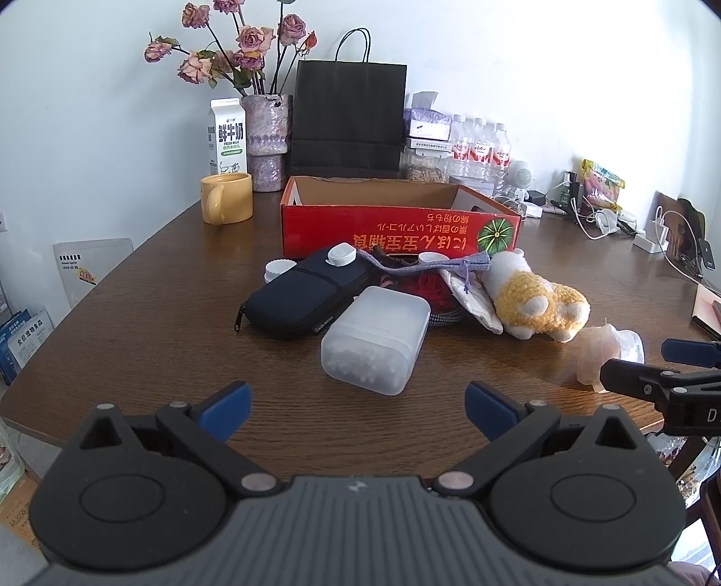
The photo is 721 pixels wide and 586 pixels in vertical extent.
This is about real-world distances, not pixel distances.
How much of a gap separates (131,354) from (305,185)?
1.434ft

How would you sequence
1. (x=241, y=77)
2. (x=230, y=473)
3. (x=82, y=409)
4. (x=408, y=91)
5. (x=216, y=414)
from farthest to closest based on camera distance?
(x=408, y=91), (x=241, y=77), (x=82, y=409), (x=216, y=414), (x=230, y=473)

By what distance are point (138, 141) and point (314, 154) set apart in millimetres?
562

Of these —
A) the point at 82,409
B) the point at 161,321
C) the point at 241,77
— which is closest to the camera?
the point at 82,409

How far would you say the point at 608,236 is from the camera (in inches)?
28.51

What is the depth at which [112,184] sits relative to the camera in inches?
31.81

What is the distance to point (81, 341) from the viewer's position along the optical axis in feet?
0.84

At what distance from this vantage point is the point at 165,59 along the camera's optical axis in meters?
0.64

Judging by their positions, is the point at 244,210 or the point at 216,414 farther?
the point at 244,210

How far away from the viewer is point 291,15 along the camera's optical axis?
1.639 ft

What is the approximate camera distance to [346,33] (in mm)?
644

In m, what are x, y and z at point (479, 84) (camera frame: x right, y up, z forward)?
(0.331, 0.590, 0.737)

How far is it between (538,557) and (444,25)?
39.66 inches

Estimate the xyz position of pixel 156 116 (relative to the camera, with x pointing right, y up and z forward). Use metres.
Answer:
(-0.576, 0.527, 0.725)

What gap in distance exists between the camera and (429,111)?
66.6cm

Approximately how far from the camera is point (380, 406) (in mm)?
231

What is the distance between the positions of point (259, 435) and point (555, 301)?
28.4 cm

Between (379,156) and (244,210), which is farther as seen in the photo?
(379,156)

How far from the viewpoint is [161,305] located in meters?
0.32

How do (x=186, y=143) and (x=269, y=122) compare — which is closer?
(x=269, y=122)

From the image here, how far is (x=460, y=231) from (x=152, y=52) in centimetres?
75.4

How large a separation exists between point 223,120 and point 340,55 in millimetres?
347

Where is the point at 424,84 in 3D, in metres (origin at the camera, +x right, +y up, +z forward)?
(0.175, 0.568, 0.741)
